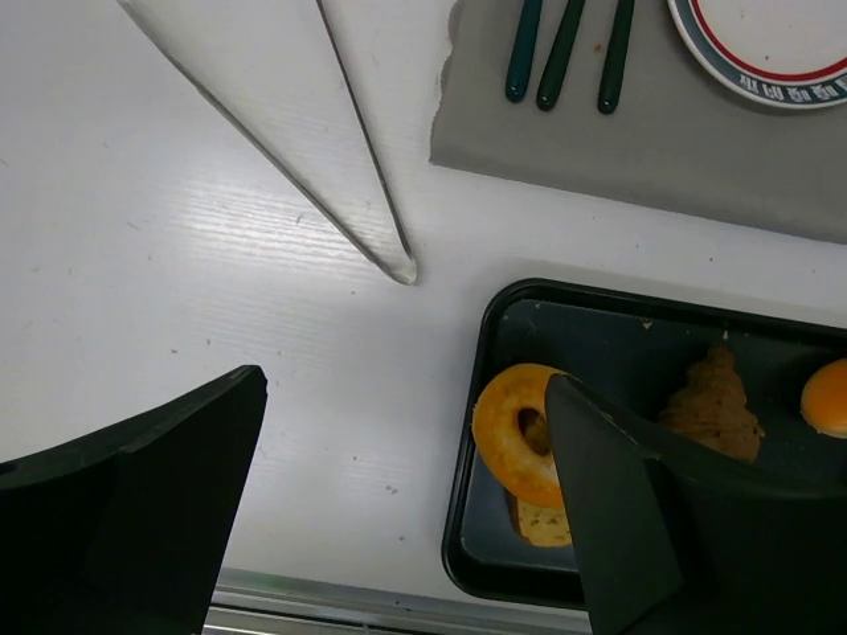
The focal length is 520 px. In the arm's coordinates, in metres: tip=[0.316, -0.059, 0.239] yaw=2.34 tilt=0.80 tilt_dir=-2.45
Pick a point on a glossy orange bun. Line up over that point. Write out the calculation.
Glossy orange bun: at (825, 393)
Spot straight below the gripper: (393, 317)
Gap right in the picture ≈ 0.308 m
Gap up in the picture ≈ -0.053 m
Picture right, in the arm's axes = (cos(yaw), sin(yaw)) = (cos(2.34), sin(2.34)) = (-0.696, 0.718)
Picture up, in the arm's axes = (-sin(yaw), cos(yaw)) = (-0.718, -0.696)
Move = gap right × picture right + gap up × picture up = 0.308 × (-0.696, 0.718) + (-0.053) × (-0.718, -0.696) = (-0.176, 0.258) m
New position = tip + move = (0.316, -0.059) + (-0.176, 0.258) = (0.140, 0.199) m
Distance to move = √((-0.176)² + 0.258²) = 0.312 m
Lined up already (within 0.02 m)? 0.312 ≥ 0.02, so no
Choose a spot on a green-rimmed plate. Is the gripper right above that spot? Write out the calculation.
Green-rimmed plate: at (777, 52)
Spot straight below the gripper: (393, 317)
Gap right in the picture ≈ 0.264 m
Gap up in the picture ≈ 0.185 m
Picture right, in the arm's axes = (cos(yaw), sin(yaw)) = (cos(2.34), sin(2.34)) = (-0.696, 0.718)
Picture up, in the arm's axes = (-sin(yaw), cos(yaw)) = (-0.718, -0.696)
Move = gap right × picture right + gap up × picture up = 0.264 × (-0.696, 0.718) + 0.185 × (-0.718, -0.696) = (-0.317, 0.061) m
New position = tip + move = (0.316, -0.059) + (-0.317, 0.061) = (-0.001, 0.002) m
Distance to move = √((-0.317)² + 0.061²) = 0.323 m
Lined up (within 0.02 m)? 0.323 ≥ 0.02, so no
